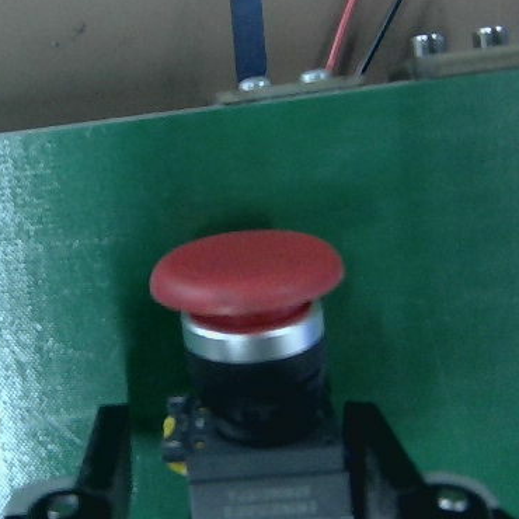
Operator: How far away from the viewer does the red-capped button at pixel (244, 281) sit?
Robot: 13.3 cm or so.
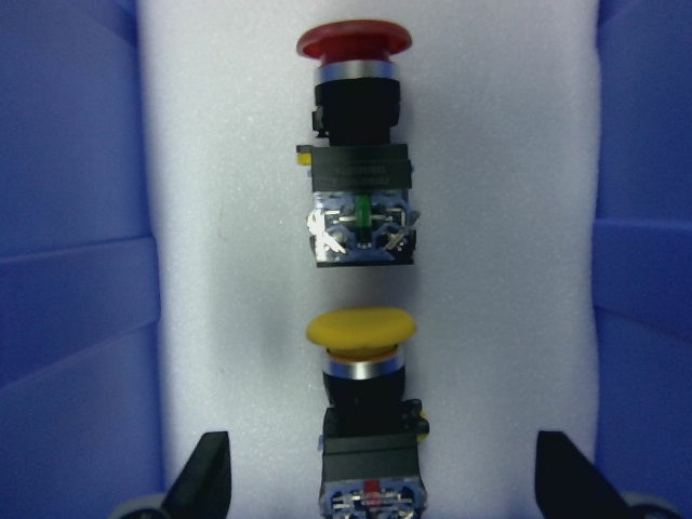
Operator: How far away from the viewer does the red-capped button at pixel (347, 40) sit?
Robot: 15.6 cm or so.
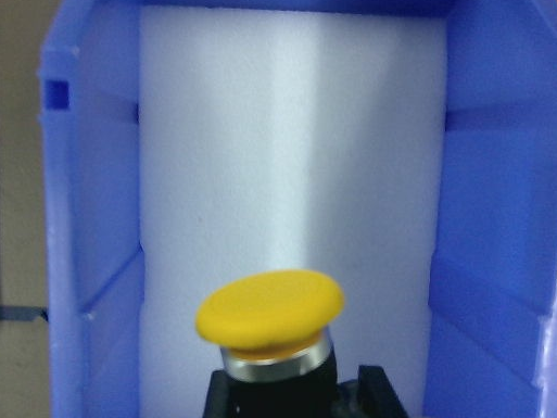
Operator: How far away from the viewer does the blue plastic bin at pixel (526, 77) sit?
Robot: 21.5 cm or so.
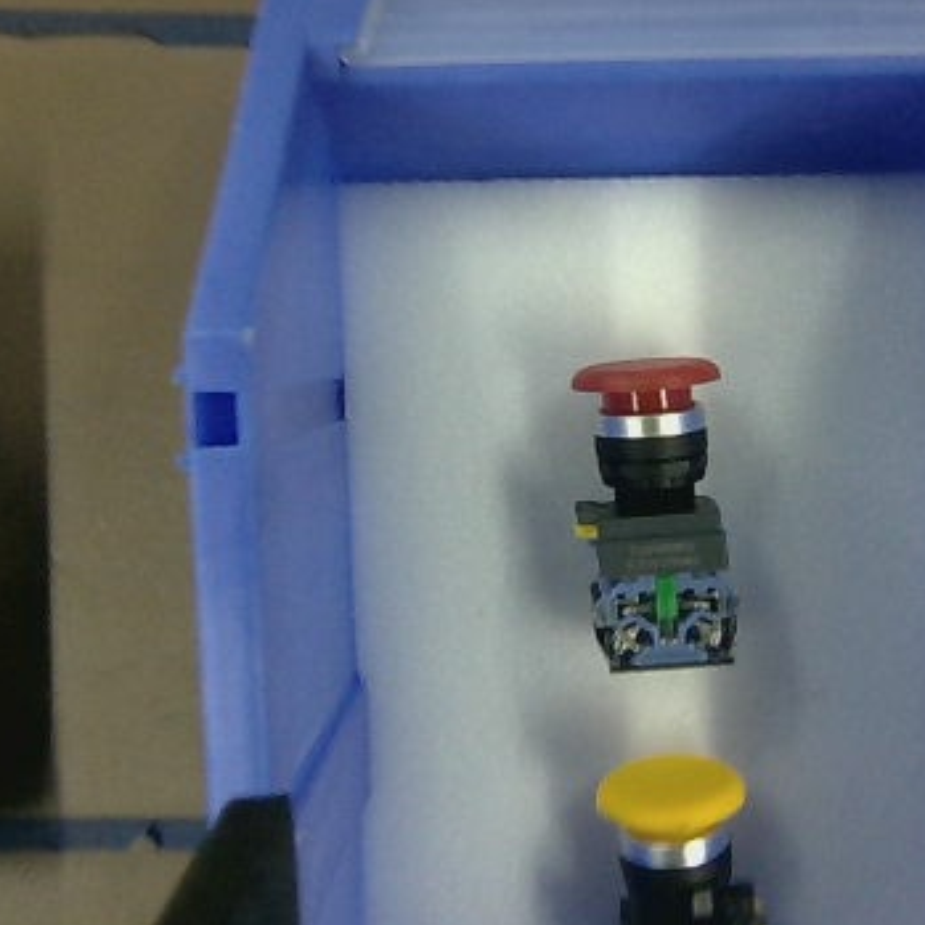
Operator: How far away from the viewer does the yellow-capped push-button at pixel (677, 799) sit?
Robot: 31.3 cm or so.
